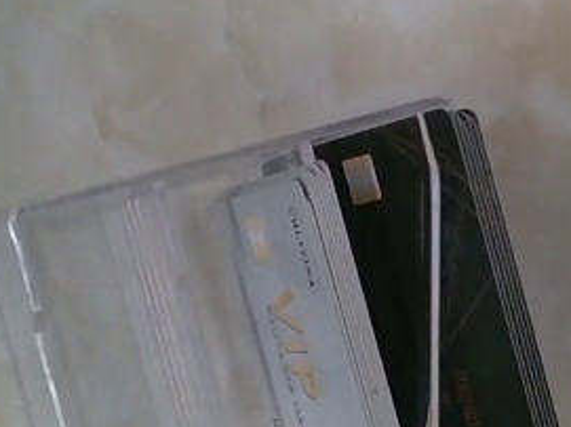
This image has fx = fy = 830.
Prompt: From where this photo was taken, how far away is the point at (407, 200)? Give it in cm. Just the number.
Response: 18.3

Prompt: From where this photo was taken, how far away is the point at (152, 274)? Give it in cm. Just the number.
Response: 24.0

Prompt: From where this photo was taken, how far away is the point at (76, 127)? Give it in cm. Just the number.
Response: 23.9

Prompt: From where this photo was taken, how far away is the point at (30, 5)? Give it in cm. Just the number.
Response: 23.8

Prompt: From where this photo was taken, how far away is the point at (395, 139)? Give it in cm. Just the number.
Response: 18.3

